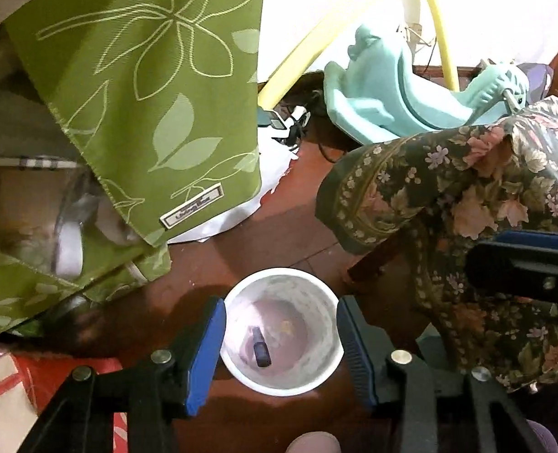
### Please identify which of the spot at column 304, row 122 and the spot at column 210, row 22 is nearest the camera.
(a) the spot at column 210, row 22
(b) the spot at column 304, row 122
a

### Please identify which of the spot at column 246, row 324 and the spot at column 84, row 280 is nearest the camera.
(a) the spot at column 84, row 280
(b) the spot at column 246, row 324
a

### Please identify which of the spot at column 87, row 130 and the spot at column 365, row 37 is nearest the camera.
(a) the spot at column 87, row 130
(b) the spot at column 365, row 37
a

